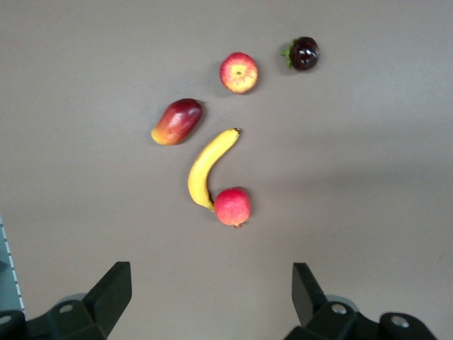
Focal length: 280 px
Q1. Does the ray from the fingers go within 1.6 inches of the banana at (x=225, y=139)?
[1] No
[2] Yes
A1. [1]

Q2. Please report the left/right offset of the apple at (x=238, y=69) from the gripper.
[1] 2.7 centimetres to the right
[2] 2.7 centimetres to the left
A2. [1]

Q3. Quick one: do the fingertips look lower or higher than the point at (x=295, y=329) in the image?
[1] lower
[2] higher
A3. [2]

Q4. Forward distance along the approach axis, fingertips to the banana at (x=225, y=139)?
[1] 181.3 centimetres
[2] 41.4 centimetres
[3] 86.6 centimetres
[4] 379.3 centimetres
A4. [2]

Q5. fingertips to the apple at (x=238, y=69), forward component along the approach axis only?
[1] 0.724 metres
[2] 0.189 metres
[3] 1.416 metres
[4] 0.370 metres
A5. [4]

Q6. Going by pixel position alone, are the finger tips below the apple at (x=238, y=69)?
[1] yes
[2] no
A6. [1]

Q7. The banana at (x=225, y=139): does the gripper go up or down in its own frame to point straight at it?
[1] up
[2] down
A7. [1]

